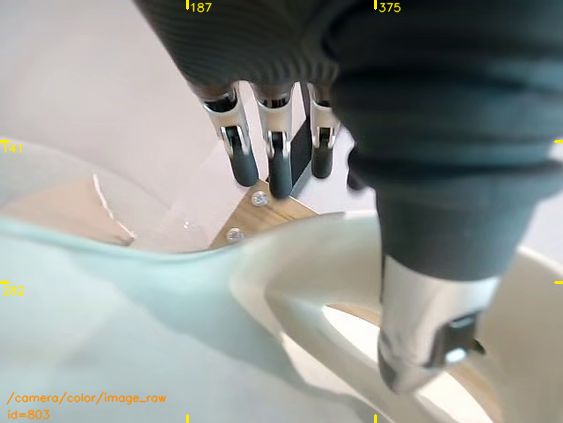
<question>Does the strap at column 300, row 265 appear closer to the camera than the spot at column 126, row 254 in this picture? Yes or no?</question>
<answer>no</answer>
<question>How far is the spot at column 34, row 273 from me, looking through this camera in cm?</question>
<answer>9.7 centimetres</answer>
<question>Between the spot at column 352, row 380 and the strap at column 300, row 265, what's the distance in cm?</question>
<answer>5.7 centimetres</answer>
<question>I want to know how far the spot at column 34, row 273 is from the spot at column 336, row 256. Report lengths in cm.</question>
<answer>11.7 centimetres</answer>
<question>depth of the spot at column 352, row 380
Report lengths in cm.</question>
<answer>12.3 centimetres</answer>
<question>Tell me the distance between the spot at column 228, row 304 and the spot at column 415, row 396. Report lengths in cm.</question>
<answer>10.5 centimetres</answer>
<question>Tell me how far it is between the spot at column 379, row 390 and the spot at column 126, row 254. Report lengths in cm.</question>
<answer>12.6 centimetres</answer>
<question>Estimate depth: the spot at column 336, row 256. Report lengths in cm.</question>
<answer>12.0 centimetres</answer>
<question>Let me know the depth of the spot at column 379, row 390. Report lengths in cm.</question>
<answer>12.5 centimetres</answer>
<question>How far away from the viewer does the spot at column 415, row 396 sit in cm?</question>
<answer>13.4 centimetres</answer>
